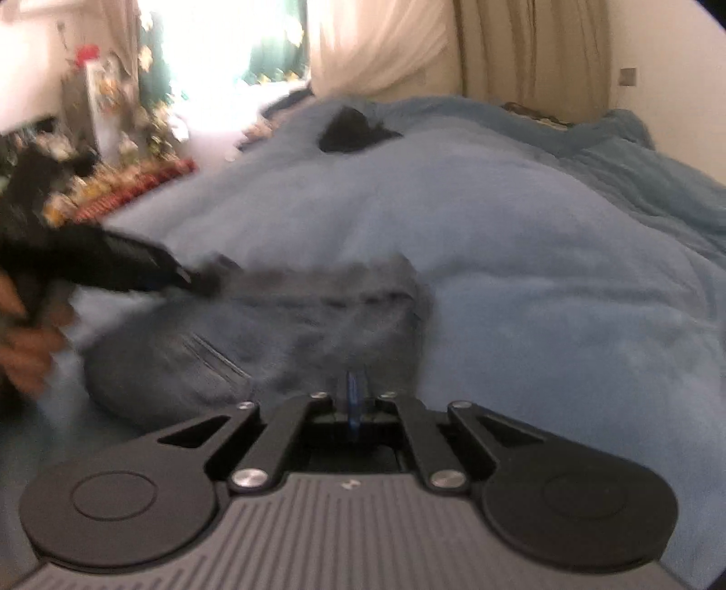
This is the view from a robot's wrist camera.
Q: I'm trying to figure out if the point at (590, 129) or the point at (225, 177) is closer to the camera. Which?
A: The point at (225, 177), it seems.
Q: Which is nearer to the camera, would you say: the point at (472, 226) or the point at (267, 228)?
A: The point at (472, 226).
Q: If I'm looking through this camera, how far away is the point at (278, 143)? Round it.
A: The depth is 1.24 meters.
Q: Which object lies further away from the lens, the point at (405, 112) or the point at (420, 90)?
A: I think the point at (420, 90).
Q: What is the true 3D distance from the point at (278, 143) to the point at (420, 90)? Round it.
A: Straight line: 0.82 meters.
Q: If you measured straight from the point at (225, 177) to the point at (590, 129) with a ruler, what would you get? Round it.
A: Approximately 1.33 meters.
